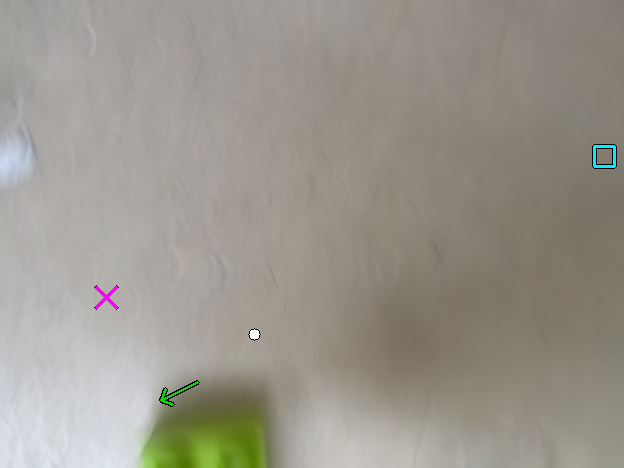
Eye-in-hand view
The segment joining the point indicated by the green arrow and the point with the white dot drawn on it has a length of 0.032 metres.
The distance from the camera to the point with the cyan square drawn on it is 0.161 metres.
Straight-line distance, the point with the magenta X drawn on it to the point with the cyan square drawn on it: 0.143 metres.
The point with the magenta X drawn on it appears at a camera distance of 0.148 metres.
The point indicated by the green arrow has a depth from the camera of 0.150 metres.
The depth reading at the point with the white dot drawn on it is 0.152 metres.
